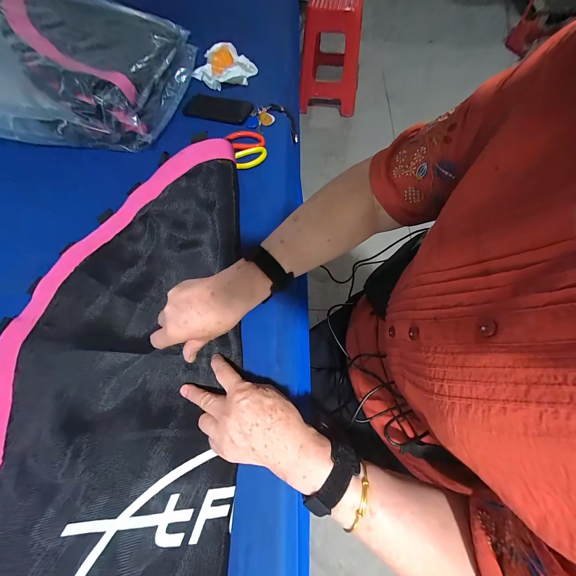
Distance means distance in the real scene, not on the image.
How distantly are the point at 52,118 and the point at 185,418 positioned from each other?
0.656 metres

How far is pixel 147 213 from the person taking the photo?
1.428 ft

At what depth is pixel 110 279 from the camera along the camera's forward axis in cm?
42.2

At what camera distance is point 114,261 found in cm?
43.2

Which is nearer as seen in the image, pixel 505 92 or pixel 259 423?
pixel 505 92

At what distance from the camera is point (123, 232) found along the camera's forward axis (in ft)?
1.456

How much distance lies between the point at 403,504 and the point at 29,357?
0.512m

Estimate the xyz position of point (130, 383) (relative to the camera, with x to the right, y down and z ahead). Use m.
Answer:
(-0.222, 0.135, 0.349)

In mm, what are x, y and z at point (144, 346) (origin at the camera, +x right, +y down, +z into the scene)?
(-214, 88, 369)

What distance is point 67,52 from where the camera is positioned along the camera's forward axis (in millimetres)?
514

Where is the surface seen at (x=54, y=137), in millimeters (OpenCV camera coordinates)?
(-513, -331, 545)

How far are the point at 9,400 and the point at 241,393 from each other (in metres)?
0.331

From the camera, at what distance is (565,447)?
13.9 cm

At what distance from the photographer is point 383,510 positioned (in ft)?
0.782

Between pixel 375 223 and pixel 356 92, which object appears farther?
pixel 356 92

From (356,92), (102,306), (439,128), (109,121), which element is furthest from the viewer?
(356,92)

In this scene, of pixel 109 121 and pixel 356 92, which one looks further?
pixel 356 92

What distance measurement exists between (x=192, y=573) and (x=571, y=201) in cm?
45.8

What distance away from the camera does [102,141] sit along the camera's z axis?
53.9cm

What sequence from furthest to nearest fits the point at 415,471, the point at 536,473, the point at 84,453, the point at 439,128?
the point at 415,471 → the point at 84,453 → the point at 439,128 → the point at 536,473

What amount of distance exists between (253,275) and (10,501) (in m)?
0.374

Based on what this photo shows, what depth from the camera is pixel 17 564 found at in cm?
25.1

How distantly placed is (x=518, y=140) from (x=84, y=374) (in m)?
0.534
